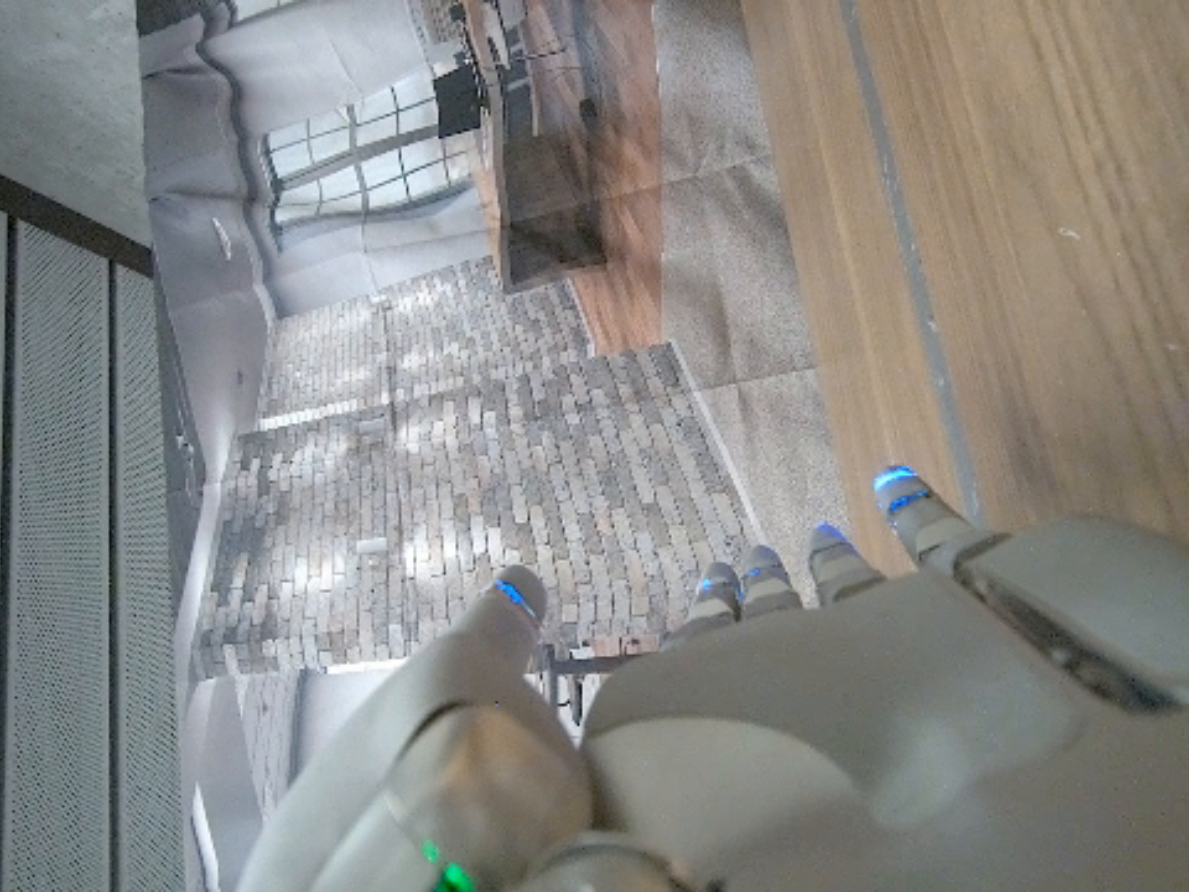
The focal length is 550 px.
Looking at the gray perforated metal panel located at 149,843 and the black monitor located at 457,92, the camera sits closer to the black monitor.
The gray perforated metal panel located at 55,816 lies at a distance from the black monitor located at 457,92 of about 152 cm.
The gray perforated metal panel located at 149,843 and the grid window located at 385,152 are 153 cm apart.
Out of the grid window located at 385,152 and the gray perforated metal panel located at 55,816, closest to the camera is the grid window.
